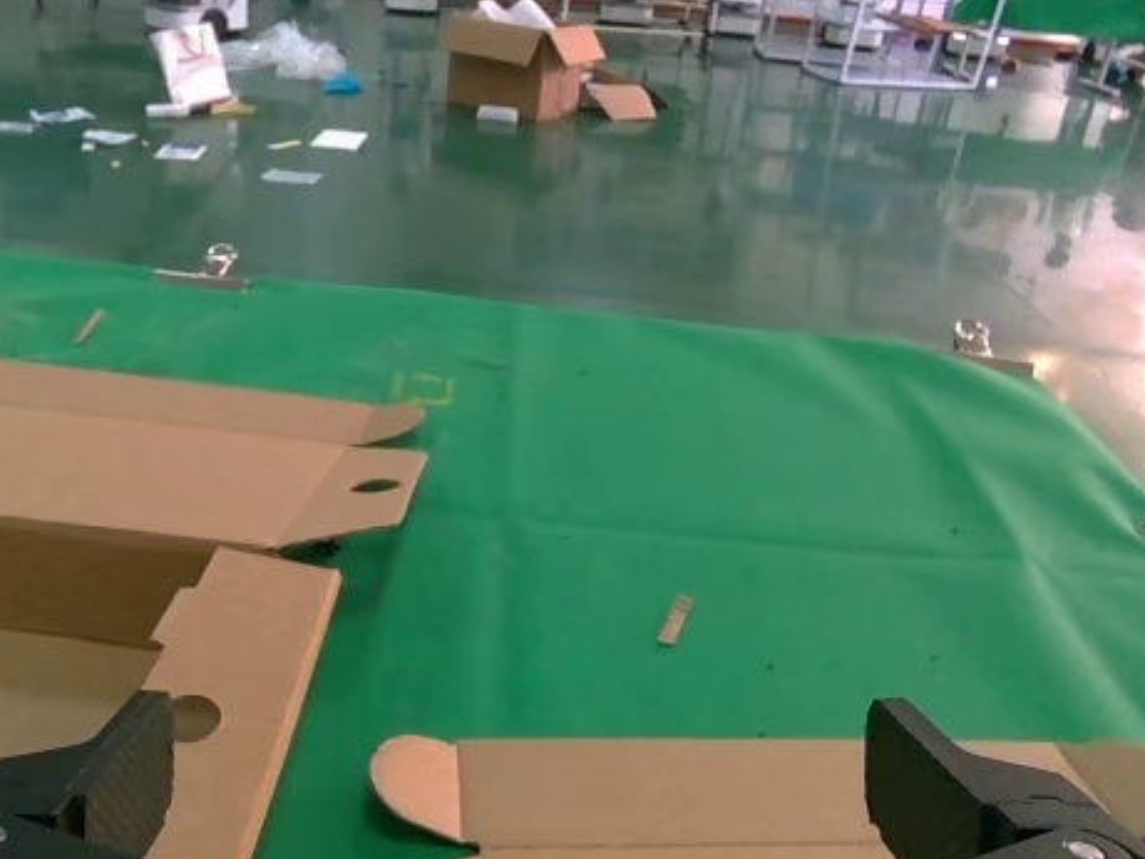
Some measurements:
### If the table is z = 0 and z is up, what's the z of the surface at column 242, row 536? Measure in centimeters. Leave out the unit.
4.9

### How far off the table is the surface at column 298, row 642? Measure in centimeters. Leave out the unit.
5.0

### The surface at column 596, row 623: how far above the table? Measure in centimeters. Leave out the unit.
0.0

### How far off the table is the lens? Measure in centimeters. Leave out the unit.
29.8

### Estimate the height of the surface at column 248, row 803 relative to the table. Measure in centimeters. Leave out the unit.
5.3

